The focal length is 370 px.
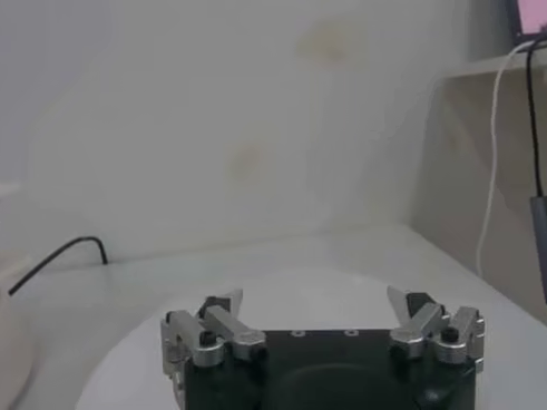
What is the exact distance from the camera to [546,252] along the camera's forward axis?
15.12 inches

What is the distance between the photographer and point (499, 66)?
0.461 meters

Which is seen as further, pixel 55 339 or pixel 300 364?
pixel 55 339

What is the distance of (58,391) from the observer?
34.9cm

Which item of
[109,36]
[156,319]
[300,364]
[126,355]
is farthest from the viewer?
[109,36]

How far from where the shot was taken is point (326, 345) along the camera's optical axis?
0.153 metres

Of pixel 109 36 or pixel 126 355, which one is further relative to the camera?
pixel 109 36

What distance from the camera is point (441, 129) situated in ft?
2.112

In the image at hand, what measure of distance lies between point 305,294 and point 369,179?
0.298 m

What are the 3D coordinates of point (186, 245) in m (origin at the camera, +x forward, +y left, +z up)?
(0.653, 0.151, -0.071)

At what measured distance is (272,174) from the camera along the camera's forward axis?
25.10 inches

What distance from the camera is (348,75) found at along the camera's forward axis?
2.000ft

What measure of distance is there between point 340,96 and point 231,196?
25.2 cm

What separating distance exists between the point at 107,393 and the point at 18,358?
0.332 feet

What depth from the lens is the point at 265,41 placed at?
58.8cm

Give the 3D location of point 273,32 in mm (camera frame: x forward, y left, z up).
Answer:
(586, -1, 273)

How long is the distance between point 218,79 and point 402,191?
0.375 meters

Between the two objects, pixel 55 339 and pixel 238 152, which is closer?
pixel 55 339

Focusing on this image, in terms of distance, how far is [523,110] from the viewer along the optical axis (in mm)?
632

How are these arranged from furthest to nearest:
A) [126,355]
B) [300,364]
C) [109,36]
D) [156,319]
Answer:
[109,36], [156,319], [126,355], [300,364]

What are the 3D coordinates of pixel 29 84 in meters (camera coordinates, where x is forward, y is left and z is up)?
(0.579, 0.367, 0.182)

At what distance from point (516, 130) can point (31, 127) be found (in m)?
0.822

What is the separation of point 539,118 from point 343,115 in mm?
368
